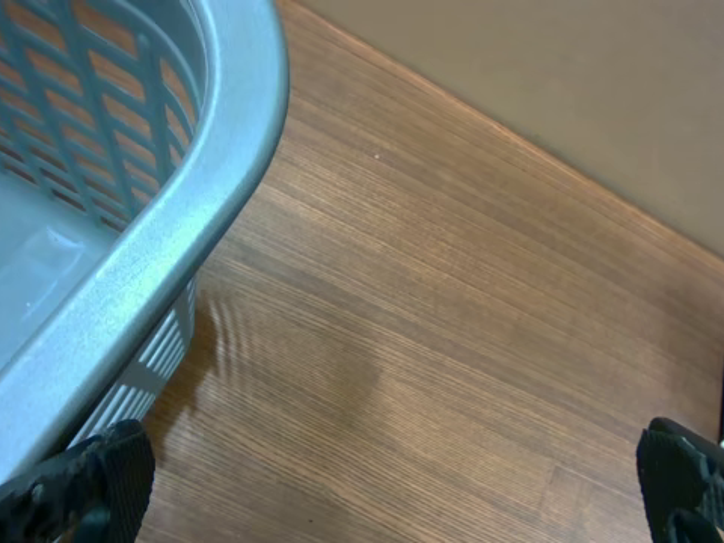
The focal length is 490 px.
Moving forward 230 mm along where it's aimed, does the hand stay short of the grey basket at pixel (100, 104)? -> no
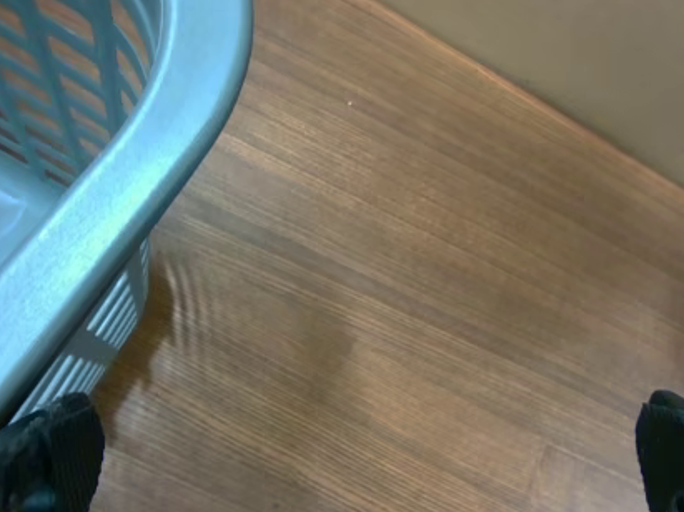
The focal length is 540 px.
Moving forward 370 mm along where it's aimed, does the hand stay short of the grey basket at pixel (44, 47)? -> no
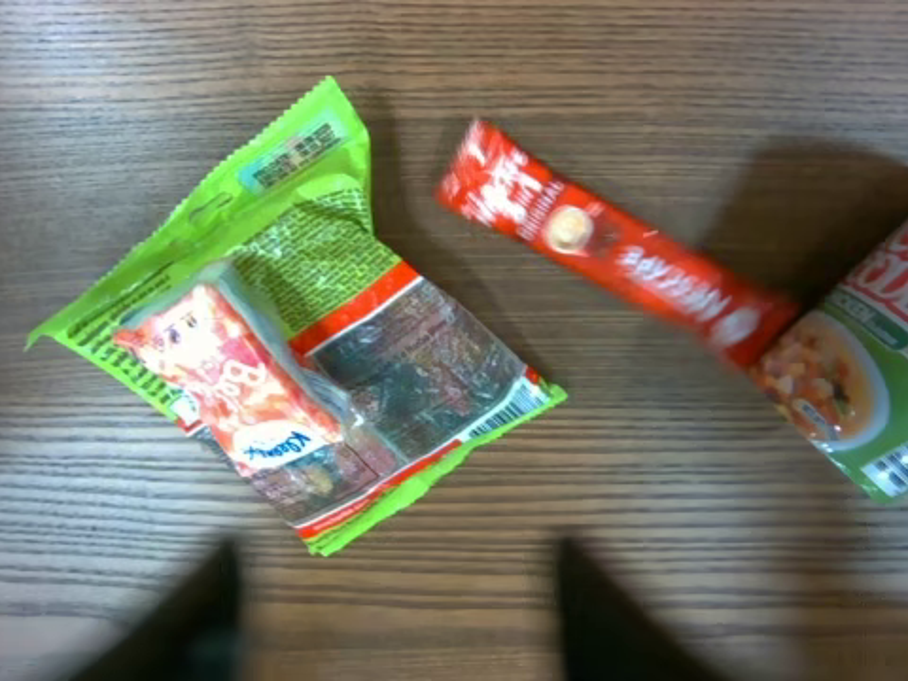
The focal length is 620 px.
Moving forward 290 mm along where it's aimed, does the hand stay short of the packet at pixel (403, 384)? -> no
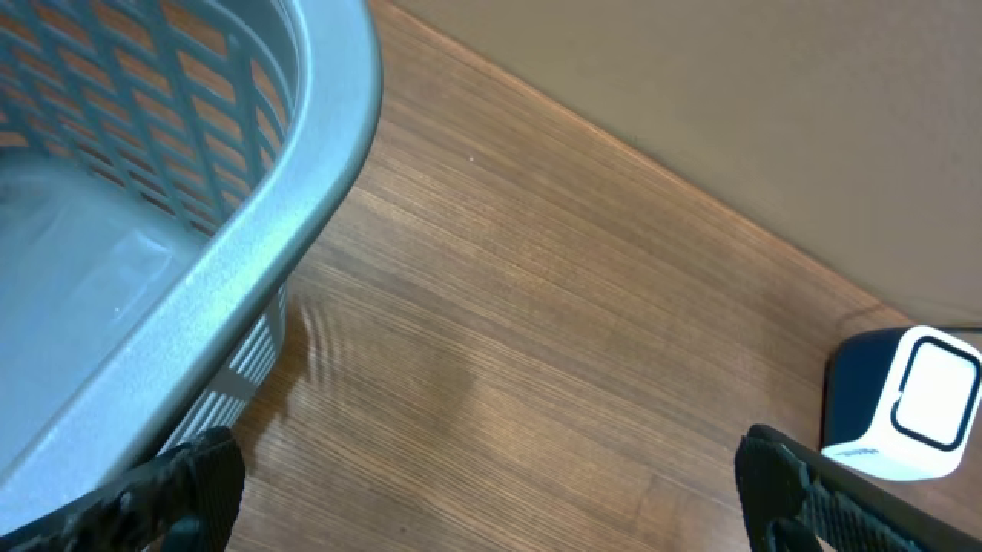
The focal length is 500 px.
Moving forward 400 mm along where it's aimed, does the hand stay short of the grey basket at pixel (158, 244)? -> no
